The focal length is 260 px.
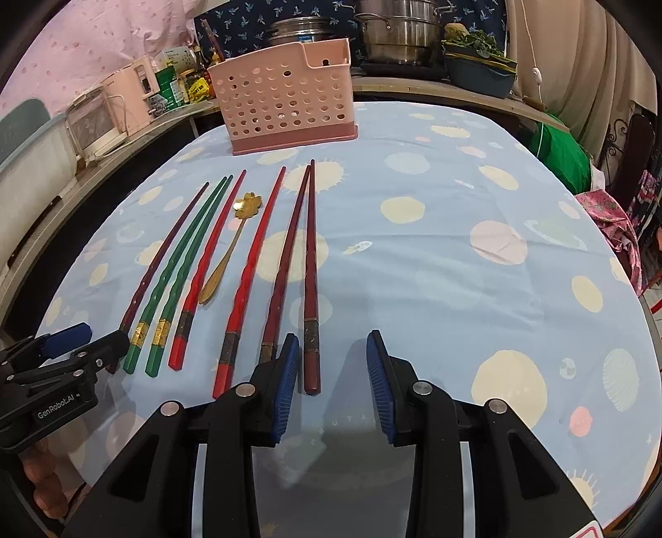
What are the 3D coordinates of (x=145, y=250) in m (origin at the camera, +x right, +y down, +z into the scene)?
(-0.189, -0.028, 0.208)

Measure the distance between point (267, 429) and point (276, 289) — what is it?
9.8 centimetres

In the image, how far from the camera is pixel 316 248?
0.576 feet

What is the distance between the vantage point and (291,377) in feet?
0.328

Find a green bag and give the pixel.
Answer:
[562, 152]

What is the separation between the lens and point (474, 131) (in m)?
0.319

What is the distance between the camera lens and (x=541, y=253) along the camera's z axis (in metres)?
0.147

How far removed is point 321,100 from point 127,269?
0.962 feet

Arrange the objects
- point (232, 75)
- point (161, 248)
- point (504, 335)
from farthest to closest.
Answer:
point (232, 75) > point (161, 248) > point (504, 335)

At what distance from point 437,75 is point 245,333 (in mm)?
870

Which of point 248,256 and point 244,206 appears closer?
point 248,256

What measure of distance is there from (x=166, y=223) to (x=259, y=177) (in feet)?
0.384

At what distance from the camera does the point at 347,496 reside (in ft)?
0.262

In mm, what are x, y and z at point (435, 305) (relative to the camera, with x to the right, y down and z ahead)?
(57, 15, 135)

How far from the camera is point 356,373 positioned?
0.118 metres

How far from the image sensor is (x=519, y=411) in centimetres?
8.9

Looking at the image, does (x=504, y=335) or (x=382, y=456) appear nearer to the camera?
(x=382, y=456)

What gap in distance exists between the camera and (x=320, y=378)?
0.118 metres
